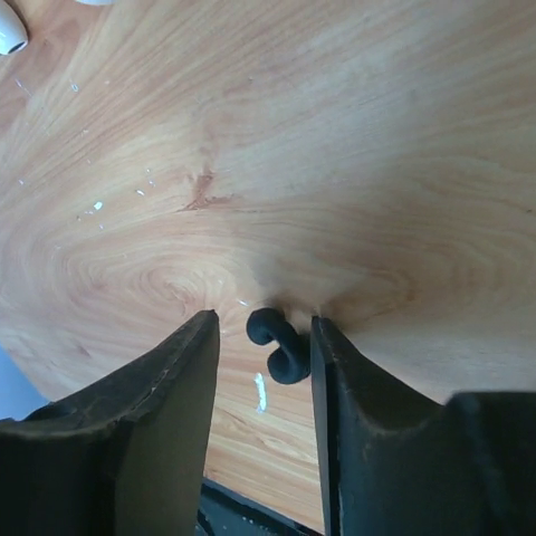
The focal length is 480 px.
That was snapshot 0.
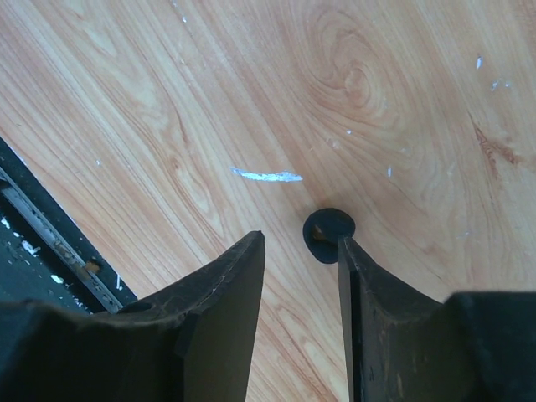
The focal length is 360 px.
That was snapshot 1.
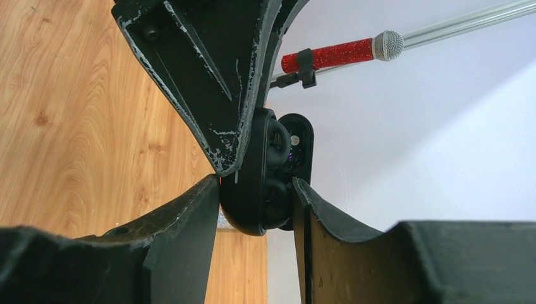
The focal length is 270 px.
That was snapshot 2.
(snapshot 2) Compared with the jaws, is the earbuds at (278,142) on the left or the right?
Right
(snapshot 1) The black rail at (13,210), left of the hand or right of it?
Left
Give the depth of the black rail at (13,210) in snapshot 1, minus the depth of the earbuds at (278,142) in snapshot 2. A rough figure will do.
7 cm
